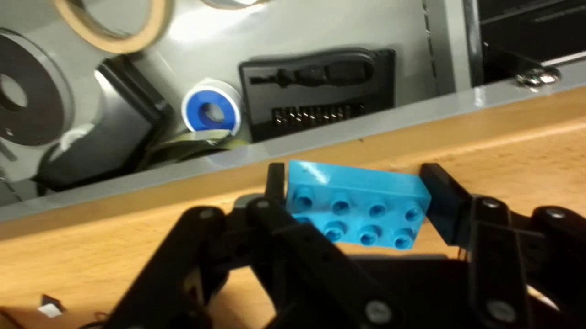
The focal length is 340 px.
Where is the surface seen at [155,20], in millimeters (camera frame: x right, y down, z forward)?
(-118, -123, 284)

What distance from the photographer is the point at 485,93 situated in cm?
20.6

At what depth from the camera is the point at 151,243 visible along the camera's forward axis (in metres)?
0.21

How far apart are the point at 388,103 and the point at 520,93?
11.0 cm

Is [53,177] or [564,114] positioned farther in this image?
[53,177]

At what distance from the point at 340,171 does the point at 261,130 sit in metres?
0.17

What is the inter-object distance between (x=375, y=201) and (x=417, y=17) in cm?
19.7

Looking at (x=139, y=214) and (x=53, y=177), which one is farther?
(x=53, y=177)

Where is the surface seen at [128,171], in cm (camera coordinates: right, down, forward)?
(-16.2, 0.5, 32.6)

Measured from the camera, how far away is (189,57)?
0.31 meters

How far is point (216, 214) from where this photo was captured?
113 millimetres

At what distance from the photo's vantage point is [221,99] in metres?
0.31

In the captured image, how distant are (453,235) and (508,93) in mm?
113

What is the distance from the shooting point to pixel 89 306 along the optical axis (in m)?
0.25

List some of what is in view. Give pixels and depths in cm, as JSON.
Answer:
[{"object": "screwdriver", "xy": [316, 75], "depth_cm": 28.3}, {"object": "cyan toy building brick", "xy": [359, 201], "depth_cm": 15.0}]

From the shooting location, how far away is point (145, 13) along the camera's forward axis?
0.29 metres

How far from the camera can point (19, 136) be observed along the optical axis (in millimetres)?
363

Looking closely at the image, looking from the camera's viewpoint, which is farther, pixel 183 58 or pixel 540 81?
pixel 183 58
